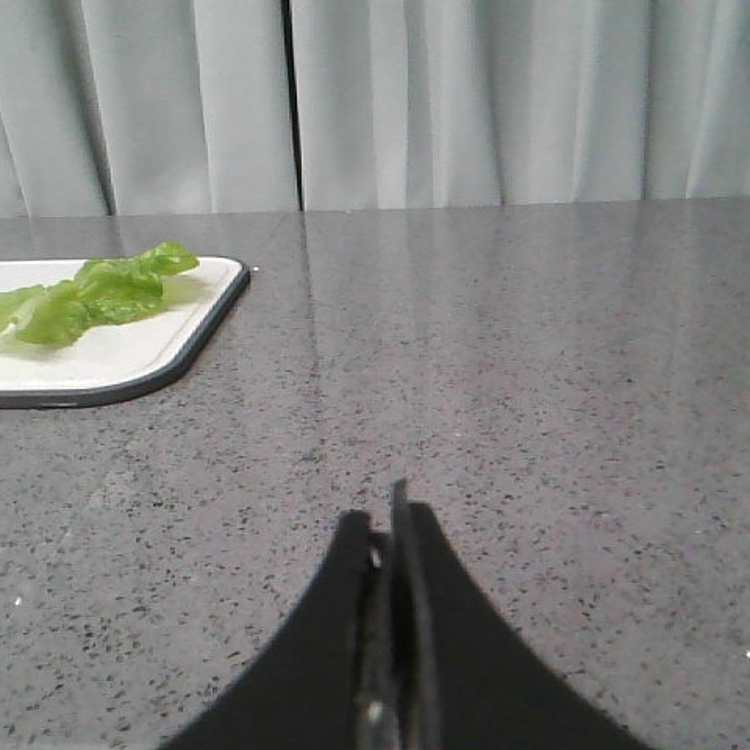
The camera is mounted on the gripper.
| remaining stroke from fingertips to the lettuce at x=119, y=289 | 367 mm |
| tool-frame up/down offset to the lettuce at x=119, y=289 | 59 mm down |
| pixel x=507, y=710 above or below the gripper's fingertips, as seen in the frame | below |
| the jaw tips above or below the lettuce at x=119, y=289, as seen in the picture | below |
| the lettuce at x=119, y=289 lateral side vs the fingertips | left |
